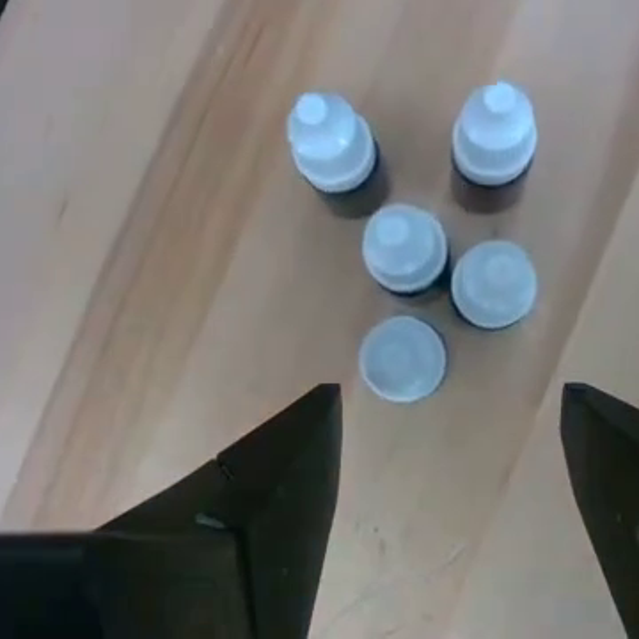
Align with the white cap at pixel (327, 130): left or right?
left
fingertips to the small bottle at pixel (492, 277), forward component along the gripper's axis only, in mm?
Close to 9 mm.
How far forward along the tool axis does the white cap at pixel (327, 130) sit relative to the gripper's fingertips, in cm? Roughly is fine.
Looks like 2 cm.
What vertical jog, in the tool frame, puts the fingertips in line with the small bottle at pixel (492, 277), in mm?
It's 24 mm up in the gripper's frame.
